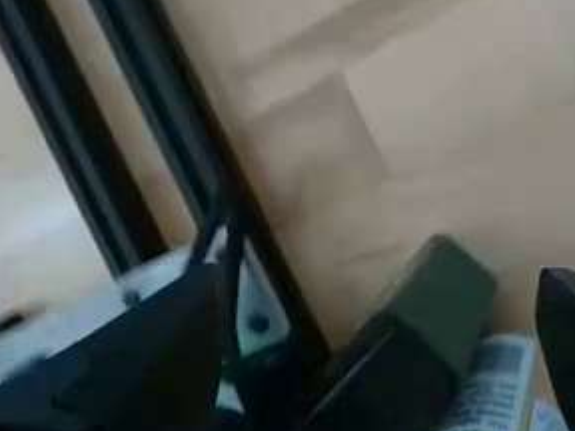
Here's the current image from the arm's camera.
How far back from the lens is the surface at <90, 280>?
A. 0.333 m
B. 0.085 m
C. 0.658 m
D. 0.168 m
A. 0.333 m
Find the distance between the dark grey block located at <418, 324> and the camera.
A. 0.185 m
B. 0.386 m
C. 0.557 m
D. 0.267 m
A. 0.185 m
If I'm looking through this camera, how far away is the surface at <398, 200>?
A. 0.256 m
B. 0.125 m
C. 0.525 m
A. 0.256 m
Which is closer to the camera if you compare the surface at <206, 376> and the surface at <458, 2>?
A. the surface at <206, 376>
B. the surface at <458, 2>
A. the surface at <206, 376>
Checking: how far is the surface at <192, 290> from my camera right now?
A. 0.186 m
B. 0.366 m
C. 0.720 m
D. 0.094 m
D. 0.094 m
I need to know: is the surface at <100, 278> over 0.2 m from the camera?
A. No
B. Yes
B. Yes
Based on this photo, what's the distance between the dark grey block located at <418, 324> and the surface at <458, 2>?
A. 0.166 m
B. 0.234 m
C. 0.083 m
D. 0.117 m
D. 0.117 m
